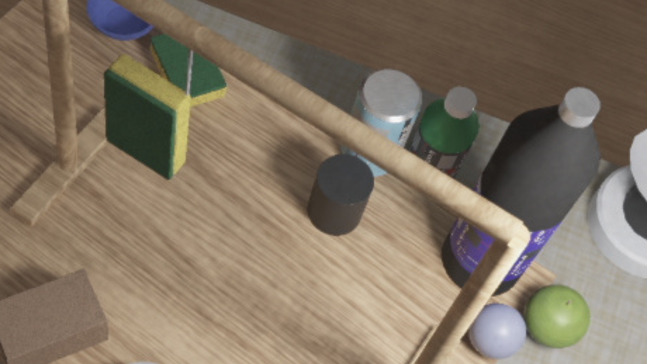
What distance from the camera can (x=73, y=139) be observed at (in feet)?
3.85

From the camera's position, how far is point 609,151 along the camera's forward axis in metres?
2.18

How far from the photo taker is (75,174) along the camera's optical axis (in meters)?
1.22

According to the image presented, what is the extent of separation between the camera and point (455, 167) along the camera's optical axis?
4.107 feet

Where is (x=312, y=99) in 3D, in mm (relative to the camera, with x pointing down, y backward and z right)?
(-63, -874, -8)

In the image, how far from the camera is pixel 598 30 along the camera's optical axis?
2317mm

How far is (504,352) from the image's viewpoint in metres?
1.17

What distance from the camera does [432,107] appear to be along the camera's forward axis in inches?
47.71

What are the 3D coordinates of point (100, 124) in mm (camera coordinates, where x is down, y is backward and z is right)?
(-64, -1255, -245)

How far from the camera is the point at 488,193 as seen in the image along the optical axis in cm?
110.0

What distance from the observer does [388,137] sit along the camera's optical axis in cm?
121.2
